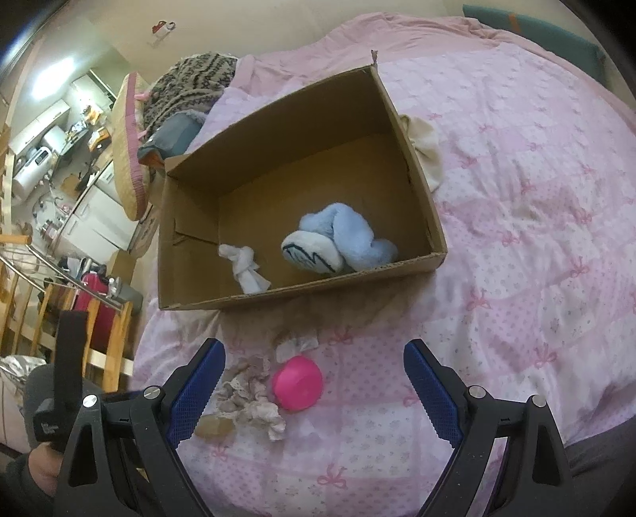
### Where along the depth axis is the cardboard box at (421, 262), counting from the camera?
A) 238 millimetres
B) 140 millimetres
B

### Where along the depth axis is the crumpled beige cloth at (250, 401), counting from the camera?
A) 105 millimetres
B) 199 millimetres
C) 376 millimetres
B

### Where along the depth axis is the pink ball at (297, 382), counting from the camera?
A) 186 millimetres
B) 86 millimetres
A

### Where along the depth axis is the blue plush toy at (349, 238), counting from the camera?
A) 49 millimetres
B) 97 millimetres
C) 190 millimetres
C

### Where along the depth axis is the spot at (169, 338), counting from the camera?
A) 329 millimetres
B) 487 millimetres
A

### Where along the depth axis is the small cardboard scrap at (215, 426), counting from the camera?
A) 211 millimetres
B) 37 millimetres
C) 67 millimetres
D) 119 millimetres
A

